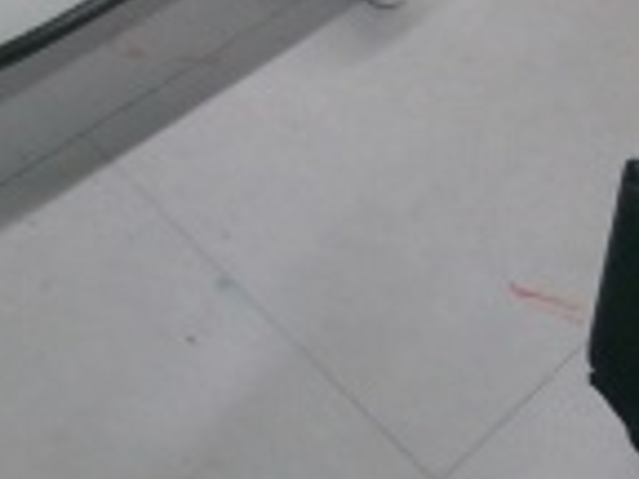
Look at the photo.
Question: In three-dimensional space, how far apart are pixel 290,86 and pixel 179,419, in cm? Round it.
Answer: approx. 8 centimetres

Question: So how far away from us is pixel 135,55 in this picture, in cm? Round it.
Answer: approx. 20 centimetres

Question: Depth check: is pixel 379,228 in front of pixel 73,357 from the camera's point of view?
Answer: nope

Question: In this picture, how far from the camera is pixel 130,170, in cm? Round it.
Answer: approx. 18 centimetres

Question: What depth would a depth sensor at the camera report for pixel 179,419, in cm? Round it.
Answer: approx. 15 centimetres

Question: I want to know how far pixel 290,86 is from the camera. Report lengths in cm. Round it.
Answer: approx. 20 centimetres

Question: What's the depth to pixel 193,90, in cm? Round it.
Answer: approx. 19 centimetres

Question: Estimate, in the real 3D scene, the distance from pixel 193,90 to pixel 379,228. Report lengths in cm. Round it.
Answer: approx. 5 centimetres

